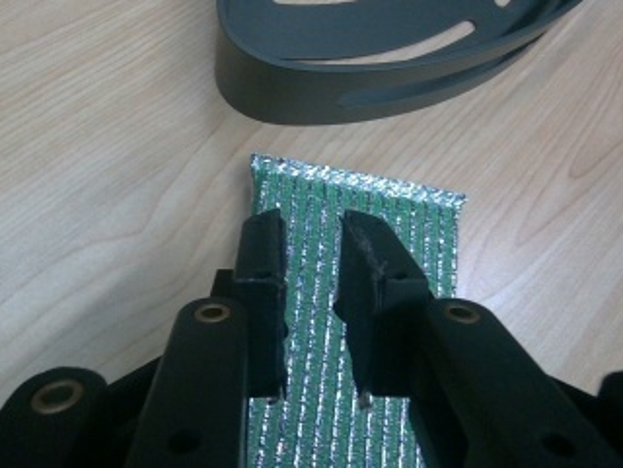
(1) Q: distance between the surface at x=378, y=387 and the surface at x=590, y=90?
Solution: 231 mm
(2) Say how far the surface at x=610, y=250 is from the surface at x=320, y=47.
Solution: Estimated: 169 mm.
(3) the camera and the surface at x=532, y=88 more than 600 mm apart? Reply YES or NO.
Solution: NO
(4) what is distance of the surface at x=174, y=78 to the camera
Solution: The camera is 188 mm from the surface at x=174, y=78.
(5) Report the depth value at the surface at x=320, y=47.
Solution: Roughly 208 mm from the viewpoint.
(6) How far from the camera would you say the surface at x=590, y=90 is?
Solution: It's roughly 237 mm from the lens.
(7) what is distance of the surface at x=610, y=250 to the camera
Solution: About 212 mm.
